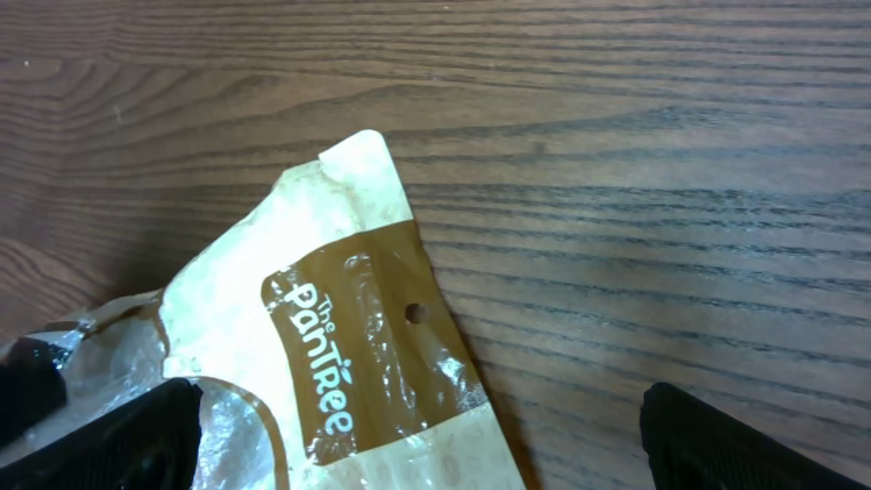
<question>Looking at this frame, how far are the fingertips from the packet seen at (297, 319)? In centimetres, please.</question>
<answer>Something like 7.7 cm.</answer>
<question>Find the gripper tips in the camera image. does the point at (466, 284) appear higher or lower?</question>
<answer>The point at (466, 284) is higher in the camera image.</answer>
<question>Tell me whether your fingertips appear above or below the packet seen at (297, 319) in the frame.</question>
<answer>The fingertips appear below the packet seen at (297, 319) in the frame.</answer>
